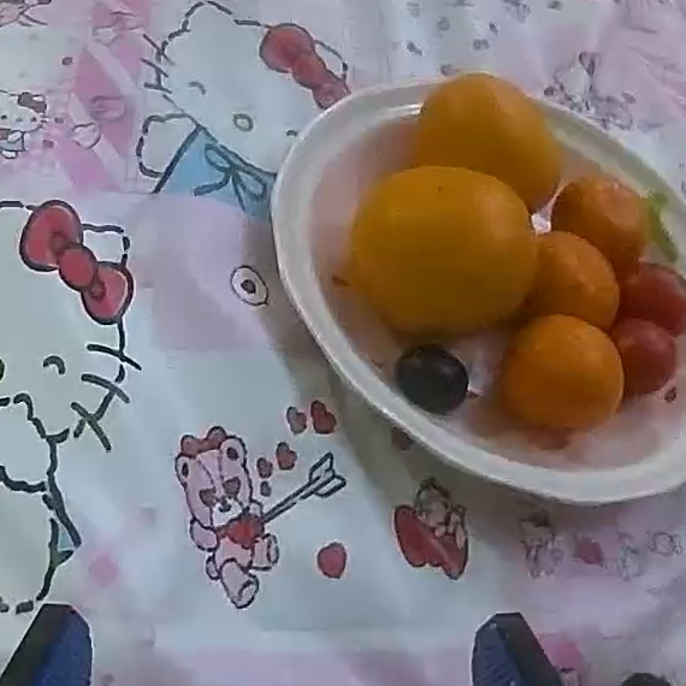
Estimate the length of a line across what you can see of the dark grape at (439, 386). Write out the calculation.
Actual size: about 2.6 cm
Endpoints: (404, 352), (459, 406)
Apparent size = sqrt((459 - 404)^2 + (406 - 352)^2) = 77 px
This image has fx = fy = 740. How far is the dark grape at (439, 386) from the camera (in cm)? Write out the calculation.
Distance = focal length * actual size / apparent size = 740 * 2.6 / 77 = 25.0 cm
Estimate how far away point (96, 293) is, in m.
0.224
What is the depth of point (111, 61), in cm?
26.5
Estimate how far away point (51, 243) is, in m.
0.225
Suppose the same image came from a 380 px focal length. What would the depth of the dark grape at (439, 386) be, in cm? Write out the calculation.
Distance = focal length * actual size / apparent size = 380 * 2.6 / 77 = 12.8 cm
